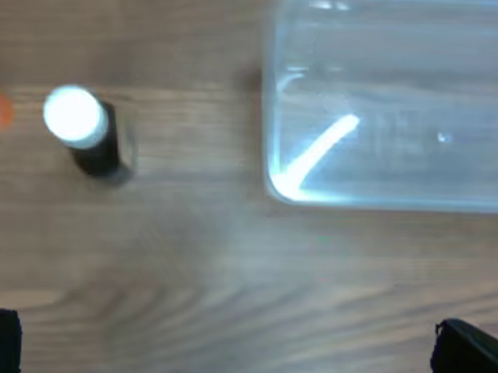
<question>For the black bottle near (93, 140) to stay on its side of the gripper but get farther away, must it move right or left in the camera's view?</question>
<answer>Left.</answer>
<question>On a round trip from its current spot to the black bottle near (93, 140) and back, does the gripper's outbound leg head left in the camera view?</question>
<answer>Yes.</answer>
